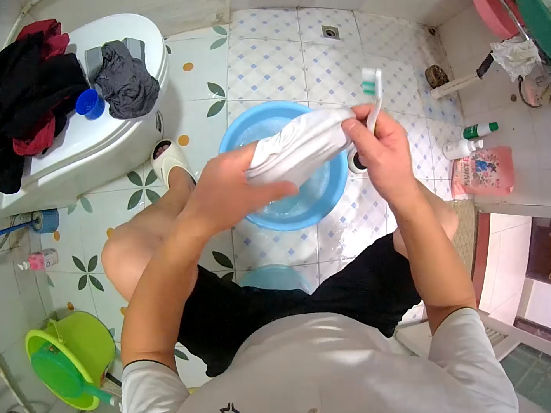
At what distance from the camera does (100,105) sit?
1.012ft

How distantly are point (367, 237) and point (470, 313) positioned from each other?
0.636 meters

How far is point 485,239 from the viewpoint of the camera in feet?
3.197

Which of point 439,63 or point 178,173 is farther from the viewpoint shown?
point 439,63

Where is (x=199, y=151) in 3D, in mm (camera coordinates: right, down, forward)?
(-254, -184, 753)

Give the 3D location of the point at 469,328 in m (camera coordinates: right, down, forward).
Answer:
(0.254, 0.158, 0.204)

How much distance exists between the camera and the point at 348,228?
0.851 m

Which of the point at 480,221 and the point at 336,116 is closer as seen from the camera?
the point at 336,116

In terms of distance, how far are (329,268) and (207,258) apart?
16.91 inches

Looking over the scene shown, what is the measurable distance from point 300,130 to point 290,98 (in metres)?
0.623

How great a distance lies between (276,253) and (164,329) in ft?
1.891

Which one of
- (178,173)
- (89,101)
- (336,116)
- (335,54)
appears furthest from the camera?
(335,54)

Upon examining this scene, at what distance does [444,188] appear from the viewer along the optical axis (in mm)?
928

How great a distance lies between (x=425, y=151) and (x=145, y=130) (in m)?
1.108

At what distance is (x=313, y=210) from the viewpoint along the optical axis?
72.3 centimetres

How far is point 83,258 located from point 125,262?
643mm

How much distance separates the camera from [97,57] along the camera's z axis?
10.62 inches

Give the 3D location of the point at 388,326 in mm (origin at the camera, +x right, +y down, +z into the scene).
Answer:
(256, 273, 449)

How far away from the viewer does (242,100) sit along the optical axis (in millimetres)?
782

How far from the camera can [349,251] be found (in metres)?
0.849

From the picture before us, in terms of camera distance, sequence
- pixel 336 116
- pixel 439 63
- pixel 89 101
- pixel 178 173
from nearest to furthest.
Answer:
pixel 336 116 < pixel 89 101 < pixel 178 173 < pixel 439 63

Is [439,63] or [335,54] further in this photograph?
[439,63]

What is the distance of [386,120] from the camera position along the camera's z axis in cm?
23.1
